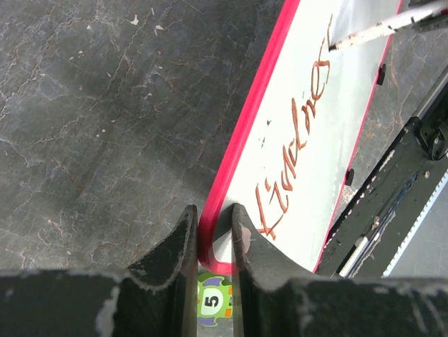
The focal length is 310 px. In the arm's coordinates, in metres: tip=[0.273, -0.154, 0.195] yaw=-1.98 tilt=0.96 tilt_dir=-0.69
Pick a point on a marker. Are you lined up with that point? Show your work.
Marker: at (386, 28)
Spot straight below the gripper: (151, 195)
Gap right in the image: about 0.113 m
Gap up in the image: about 0.108 m
Image right, in the arm's axes = (cos(yaw), sin(yaw)) = (cos(-1.98), sin(-1.98)) = (-0.398, -0.917)
Image up, in the arm's axes = (-sin(yaw), cos(yaw)) = (0.917, -0.398)
Move = gap right * image right + gap up * image up = 0.113 * (-0.398, -0.917) + 0.108 * (0.917, -0.398) = (0.054, -0.147) m
Goal = tip + move = (0.273, -0.154) + (0.054, -0.147) = (0.327, -0.301) m
Distance to move = sqrt(0.054^2 + (-0.147)^2) = 0.157 m
Lined up (within 0.02 m)? 0.157 >= 0.02, so no
